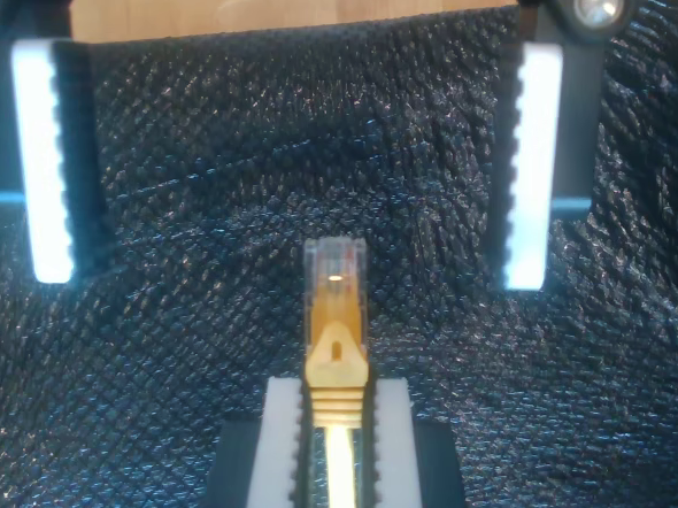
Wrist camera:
Q: Estimate the camera's range to the spot at (4, 301). Give it in meters.
A: ~0.445 meters.
Q: The spot at (415, 403) to the spot at (4, 301), how far? Give it in meters.
A: ~0.264 meters.
Q: Let me know the depth of the spot at (49, 310). Give it in meters.
A: ~0.442 meters.
Q: What's the distance between the spot at (207, 51) and the spot at (178, 420)? Give it in meters.
A: ~0.239 meters.
Q: Estimate the camera's range to the spot at (415, 403). Give it in meters.
A: ~0.420 meters.
Q: Is the spot at (178, 420) less than 1 meter out from the lens? Return a boolean.
A: True
